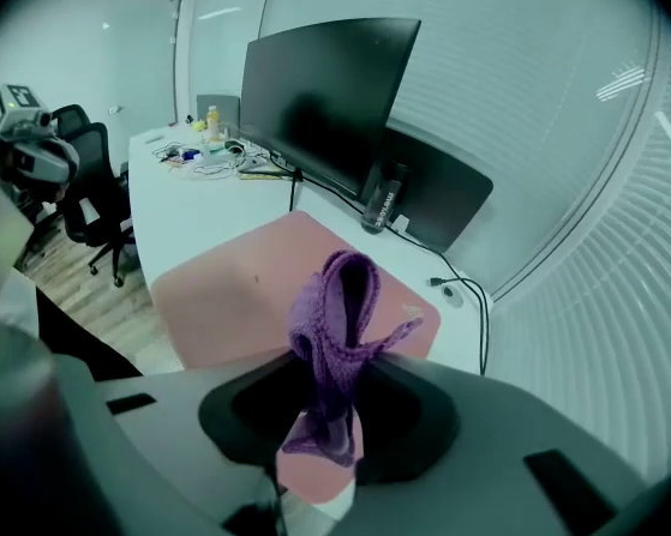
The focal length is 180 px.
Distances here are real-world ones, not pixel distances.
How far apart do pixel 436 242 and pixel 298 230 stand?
374mm

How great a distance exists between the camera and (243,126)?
530 millimetres

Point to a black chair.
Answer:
[87, 186]

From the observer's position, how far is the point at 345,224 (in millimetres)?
490

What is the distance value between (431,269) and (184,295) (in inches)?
21.61

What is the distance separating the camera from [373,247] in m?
0.455

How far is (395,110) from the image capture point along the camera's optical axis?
0.386m

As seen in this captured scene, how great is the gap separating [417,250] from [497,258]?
0.765ft

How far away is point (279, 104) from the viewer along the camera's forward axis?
37.9cm

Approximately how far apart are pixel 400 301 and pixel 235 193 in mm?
536

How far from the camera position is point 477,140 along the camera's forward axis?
1.013 feet

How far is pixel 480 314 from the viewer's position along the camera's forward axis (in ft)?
1.257

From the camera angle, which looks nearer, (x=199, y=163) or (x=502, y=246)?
(x=502, y=246)

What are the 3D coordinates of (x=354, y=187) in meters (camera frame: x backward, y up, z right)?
(-0.361, 0.170, 0.041)

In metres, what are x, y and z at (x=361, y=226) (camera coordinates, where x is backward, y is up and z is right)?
(-0.504, 0.120, 0.075)

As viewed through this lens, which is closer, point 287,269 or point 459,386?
point 459,386

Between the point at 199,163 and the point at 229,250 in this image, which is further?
the point at 199,163

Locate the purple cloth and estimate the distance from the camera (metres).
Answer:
[337,317], 0.084 metres

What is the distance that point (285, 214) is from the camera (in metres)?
0.463
